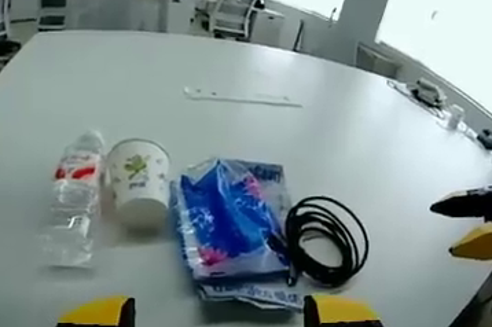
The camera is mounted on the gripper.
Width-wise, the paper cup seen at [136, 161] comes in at 5.9 cm.
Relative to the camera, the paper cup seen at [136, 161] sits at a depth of 28.6 cm.
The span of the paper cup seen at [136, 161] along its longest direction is 9.5 cm.
